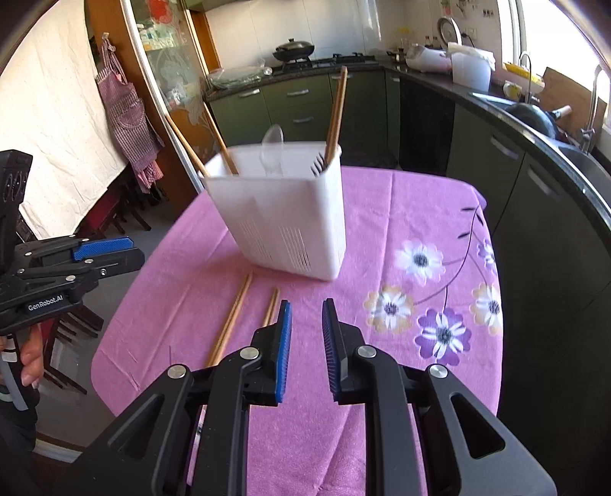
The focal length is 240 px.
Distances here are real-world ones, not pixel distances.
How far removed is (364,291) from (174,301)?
0.280m

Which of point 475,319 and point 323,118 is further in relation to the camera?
point 323,118

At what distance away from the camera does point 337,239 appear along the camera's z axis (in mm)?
252

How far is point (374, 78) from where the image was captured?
125.6 centimetres

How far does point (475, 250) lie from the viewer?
278mm

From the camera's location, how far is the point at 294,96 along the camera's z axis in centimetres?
138.8

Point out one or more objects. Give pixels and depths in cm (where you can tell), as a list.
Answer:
- pink flowered tablecloth (416, 214): 34.5 cm
- dark fork (319, 164): 18.4 cm
- clear spoon (273, 147)
- white utensil holder (285, 214): 22.0 cm

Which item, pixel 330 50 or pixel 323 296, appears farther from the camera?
pixel 330 50

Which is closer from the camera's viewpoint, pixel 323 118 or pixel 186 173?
pixel 186 173

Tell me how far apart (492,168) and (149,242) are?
2.208 metres

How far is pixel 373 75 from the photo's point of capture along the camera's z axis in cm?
124.1

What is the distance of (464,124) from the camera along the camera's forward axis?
0.627 metres

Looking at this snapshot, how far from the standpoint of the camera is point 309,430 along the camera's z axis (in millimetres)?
187

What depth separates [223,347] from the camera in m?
0.262

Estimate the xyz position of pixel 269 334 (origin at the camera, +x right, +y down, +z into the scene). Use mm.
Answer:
(-14, 35, 94)

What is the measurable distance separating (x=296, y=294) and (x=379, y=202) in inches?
8.25

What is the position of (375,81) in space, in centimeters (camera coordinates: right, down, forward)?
(50.9, -119.3, 127.7)

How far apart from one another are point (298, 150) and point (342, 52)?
2.056 m
